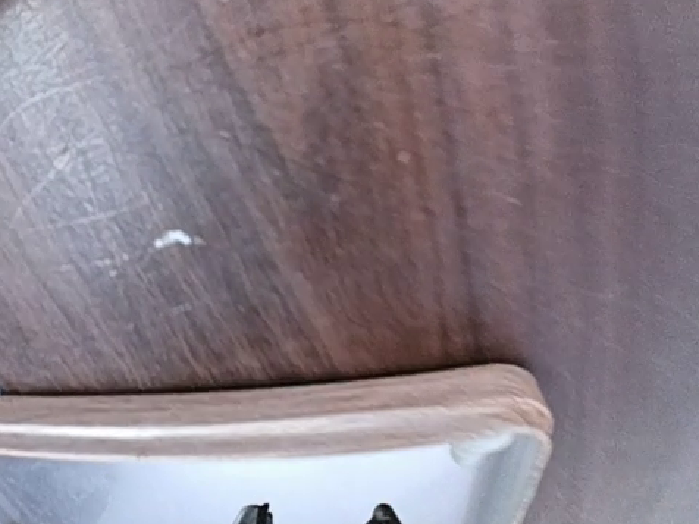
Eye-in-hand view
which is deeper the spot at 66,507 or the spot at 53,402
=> the spot at 66,507
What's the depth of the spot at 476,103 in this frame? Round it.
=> 3 inches
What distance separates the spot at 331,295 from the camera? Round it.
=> 4 inches
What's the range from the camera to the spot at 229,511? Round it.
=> 5 inches
